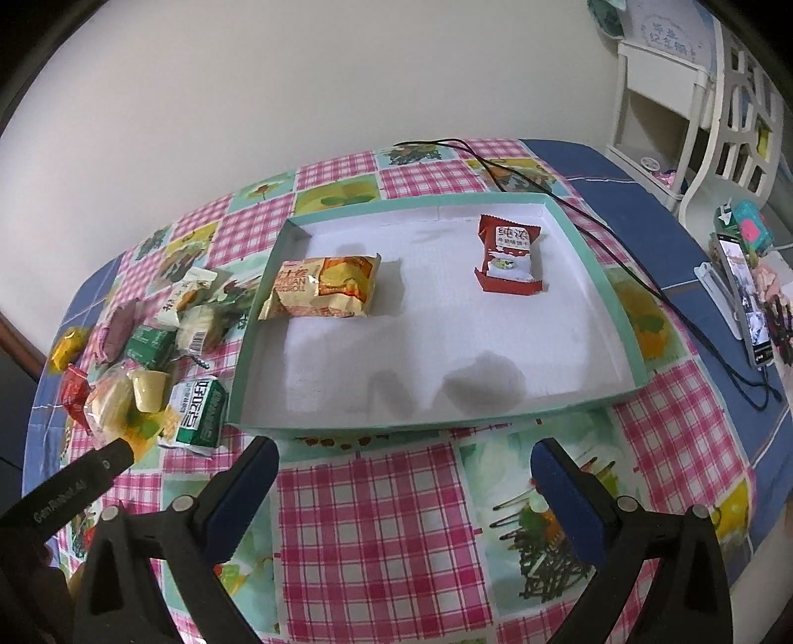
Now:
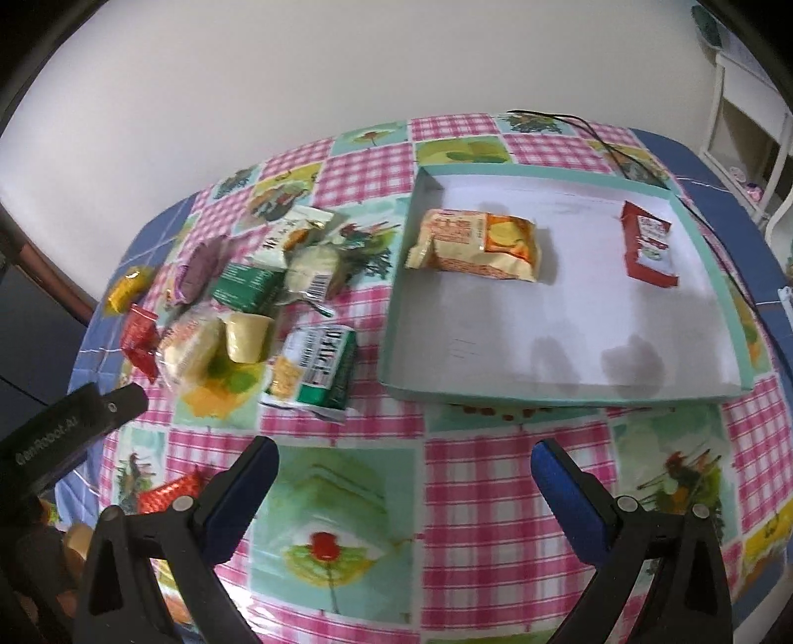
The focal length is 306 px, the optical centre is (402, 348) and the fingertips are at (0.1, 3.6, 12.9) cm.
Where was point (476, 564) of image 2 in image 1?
[325, 582]
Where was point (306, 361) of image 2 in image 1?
[184, 408]
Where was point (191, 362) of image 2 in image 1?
[110, 413]
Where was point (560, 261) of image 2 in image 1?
[406, 290]
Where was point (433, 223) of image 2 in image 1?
[278, 276]
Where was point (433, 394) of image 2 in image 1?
[276, 430]
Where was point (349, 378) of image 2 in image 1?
[218, 420]
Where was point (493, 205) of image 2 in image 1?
[351, 246]
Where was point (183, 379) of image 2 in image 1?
[105, 428]
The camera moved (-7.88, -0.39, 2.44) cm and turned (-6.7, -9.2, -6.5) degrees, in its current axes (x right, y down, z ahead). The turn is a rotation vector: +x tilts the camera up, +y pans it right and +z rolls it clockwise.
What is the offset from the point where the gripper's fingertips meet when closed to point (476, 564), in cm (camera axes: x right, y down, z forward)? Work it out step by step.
Match in image 1: (325, 582)
Lens distortion: too large to triangulate
Depth ~ 14.0 cm
Right of the camera ~ 4.2 cm
Down from the camera ~ 12.4 cm
Offset = (right, down, depth) - fingertips = (4.2, 12.4, 14.0) - (0.1, 3.6, 12.9) = (4.1, 8.8, 1.1) cm
Is that point where the fingertips would close? no
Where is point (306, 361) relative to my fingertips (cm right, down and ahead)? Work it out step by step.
Match in image 1: (184, 408)
Lens distortion: too large to triangulate
Depth ~ 19.9 cm
Right of the camera ~ -6.5 cm
Down from the camera ~ 0.9 cm
Offset = (right, down, depth) - fingertips = (-6.5, 0.9, 19.9) - (0.1, 3.6, 12.9) = (-6.6, -2.7, 7.0) cm
Is that point where the fingertips would close? no
